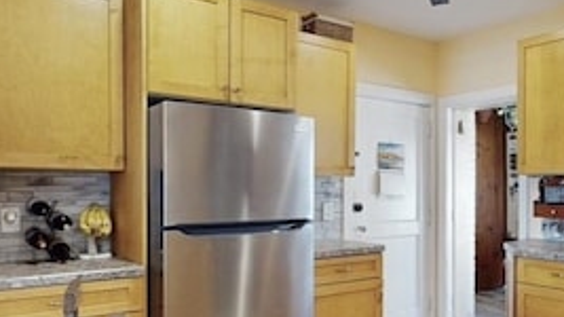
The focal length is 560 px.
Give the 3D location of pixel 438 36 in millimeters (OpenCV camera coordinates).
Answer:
(1276, -983, 4432)

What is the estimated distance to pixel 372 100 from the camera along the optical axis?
428 cm

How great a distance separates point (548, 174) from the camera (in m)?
3.22

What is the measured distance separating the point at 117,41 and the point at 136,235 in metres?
0.94

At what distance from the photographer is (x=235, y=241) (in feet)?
8.88

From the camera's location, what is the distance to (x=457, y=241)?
4408 mm

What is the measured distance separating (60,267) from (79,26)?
1.10 m

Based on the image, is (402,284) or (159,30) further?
(402,284)

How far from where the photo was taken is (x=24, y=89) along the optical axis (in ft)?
9.34

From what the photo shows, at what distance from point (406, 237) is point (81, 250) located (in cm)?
233

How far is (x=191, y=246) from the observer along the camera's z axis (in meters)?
2.62

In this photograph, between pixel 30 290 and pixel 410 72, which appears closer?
pixel 30 290

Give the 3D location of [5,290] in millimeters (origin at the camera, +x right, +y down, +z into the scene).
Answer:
(-1037, 533, 2507)

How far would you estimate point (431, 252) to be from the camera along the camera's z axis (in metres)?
4.42

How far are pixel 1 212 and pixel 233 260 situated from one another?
1.13 m

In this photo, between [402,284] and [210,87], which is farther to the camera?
[402,284]

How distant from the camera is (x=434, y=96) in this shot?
453 centimetres

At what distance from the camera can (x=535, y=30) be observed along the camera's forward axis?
371 centimetres

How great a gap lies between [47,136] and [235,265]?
3.30 feet

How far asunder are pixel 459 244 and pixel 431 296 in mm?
496

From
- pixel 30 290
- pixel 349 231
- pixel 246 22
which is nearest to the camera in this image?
pixel 30 290

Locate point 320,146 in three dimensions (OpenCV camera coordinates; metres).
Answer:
(0.27, -0.07, 3.66)

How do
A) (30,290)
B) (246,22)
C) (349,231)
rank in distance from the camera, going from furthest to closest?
(349,231)
(246,22)
(30,290)
